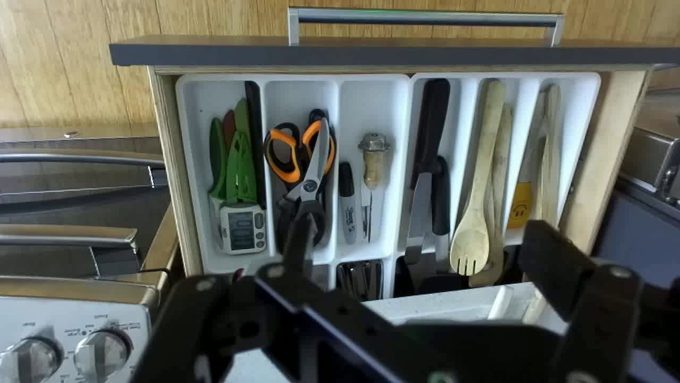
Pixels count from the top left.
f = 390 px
(1) I need the actual distance from the surface at (508, 302) to the white divided tray seen at (375, 88), not the on-screen one. (in millimeters) Number only.
Solution: 346
(2) Find the depth of the surface at (260, 190). (in millimeters) Number only.
Solution: 547
(3) how far away is the white divided tray seen at (375, 88) from the camera in this shot
(in millimeters) Number only.
Solution: 518
(4) camera distance: the surface at (26, 109) less than the surface at (461, 224)? (Y/N)
Solution: N
(5) Which is farther out, the surface at (406, 256) or the surface at (485, 325)?
Solution: surface at (406, 256)
